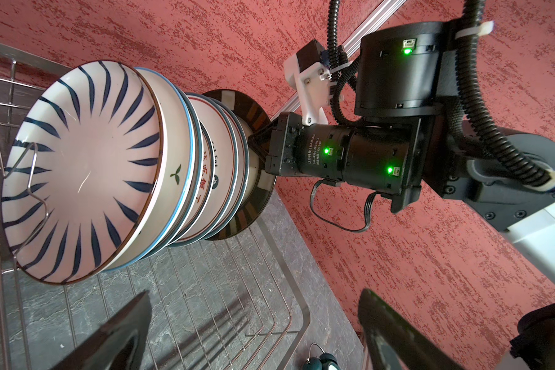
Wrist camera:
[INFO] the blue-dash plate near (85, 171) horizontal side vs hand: Left.
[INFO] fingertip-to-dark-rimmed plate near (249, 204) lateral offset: 4 mm to the left.
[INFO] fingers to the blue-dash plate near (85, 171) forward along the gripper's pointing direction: 131 mm.
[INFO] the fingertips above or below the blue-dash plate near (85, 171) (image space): Below.
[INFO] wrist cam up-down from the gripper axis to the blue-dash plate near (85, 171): 3 mm up.
